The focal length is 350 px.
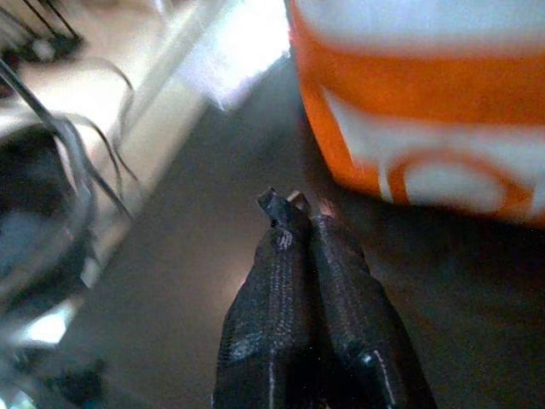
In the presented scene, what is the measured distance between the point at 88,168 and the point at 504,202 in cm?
43.3

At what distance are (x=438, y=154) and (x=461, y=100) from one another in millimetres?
28

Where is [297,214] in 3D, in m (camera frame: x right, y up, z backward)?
(0.007, -0.004, -0.092)

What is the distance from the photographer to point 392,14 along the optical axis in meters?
0.09

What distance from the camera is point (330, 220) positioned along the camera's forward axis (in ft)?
0.30

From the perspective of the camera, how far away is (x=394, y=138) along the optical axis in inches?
5.14

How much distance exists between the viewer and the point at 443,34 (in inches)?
3.50

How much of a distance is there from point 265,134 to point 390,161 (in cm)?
10.5

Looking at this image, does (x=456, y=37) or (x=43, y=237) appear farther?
(x=43, y=237)

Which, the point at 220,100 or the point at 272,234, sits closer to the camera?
the point at 272,234

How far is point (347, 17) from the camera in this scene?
3.96 inches

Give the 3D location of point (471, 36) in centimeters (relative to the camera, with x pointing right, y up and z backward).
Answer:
(5.0, 4.1, -8.6)

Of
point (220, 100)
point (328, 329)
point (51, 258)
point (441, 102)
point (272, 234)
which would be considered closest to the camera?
point (328, 329)

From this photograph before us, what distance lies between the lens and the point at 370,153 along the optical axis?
5.83 inches

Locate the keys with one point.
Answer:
(300,200)

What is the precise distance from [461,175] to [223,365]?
11.3cm

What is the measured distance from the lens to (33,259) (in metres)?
0.35

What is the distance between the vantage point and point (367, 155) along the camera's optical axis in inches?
5.91
